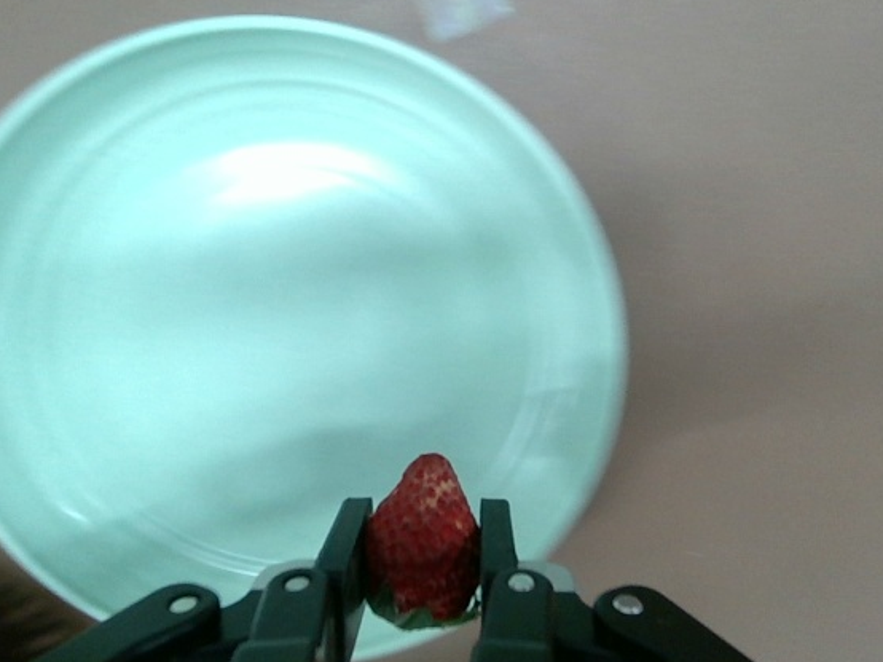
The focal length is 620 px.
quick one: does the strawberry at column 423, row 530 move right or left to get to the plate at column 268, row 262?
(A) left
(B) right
A
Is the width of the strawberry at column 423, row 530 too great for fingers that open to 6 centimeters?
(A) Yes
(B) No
B
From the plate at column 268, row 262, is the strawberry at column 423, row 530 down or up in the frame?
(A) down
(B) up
A
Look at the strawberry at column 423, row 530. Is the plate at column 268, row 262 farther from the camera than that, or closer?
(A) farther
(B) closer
A
